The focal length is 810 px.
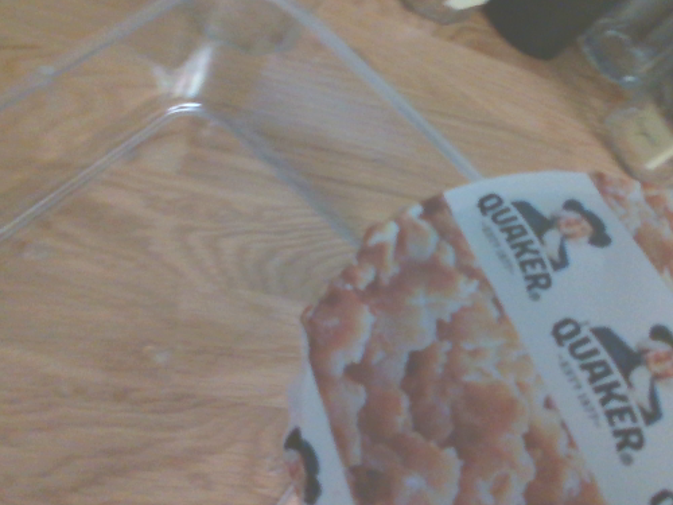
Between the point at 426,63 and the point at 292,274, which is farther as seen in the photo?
the point at 426,63

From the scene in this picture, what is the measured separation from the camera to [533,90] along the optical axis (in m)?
0.54

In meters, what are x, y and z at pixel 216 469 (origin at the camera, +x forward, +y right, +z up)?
(0.334, -0.048, -0.087)

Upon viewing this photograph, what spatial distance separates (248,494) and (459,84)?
0.943 feet

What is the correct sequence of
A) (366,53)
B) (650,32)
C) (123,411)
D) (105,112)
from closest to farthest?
(123,411), (105,112), (366,53), (650,32)

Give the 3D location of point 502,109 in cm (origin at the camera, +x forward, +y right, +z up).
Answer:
(51.6, 10.6, 9.1)

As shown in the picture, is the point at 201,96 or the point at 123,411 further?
the point at 201,96

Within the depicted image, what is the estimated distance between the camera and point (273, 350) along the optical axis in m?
0.37

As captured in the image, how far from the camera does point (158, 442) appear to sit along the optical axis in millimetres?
328

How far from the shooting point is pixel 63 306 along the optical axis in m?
0.33

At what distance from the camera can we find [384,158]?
1.476ft

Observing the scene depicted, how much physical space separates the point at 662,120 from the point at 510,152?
0.09 m

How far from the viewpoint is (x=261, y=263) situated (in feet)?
1.26

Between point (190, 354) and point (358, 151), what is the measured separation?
15.4cm

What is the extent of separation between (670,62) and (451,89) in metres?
0.13

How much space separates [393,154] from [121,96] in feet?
0.49

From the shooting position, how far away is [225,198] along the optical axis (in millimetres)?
391

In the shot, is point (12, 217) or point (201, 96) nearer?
point (12, 217)

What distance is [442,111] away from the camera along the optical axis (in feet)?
1.60

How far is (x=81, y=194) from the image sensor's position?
35.8 cm

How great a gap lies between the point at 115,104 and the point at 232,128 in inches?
2.33

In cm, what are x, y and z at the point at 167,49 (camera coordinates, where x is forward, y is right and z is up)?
(37.4, -7.7, 9.3)

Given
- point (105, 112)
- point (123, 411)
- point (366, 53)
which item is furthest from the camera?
point (366, 53)
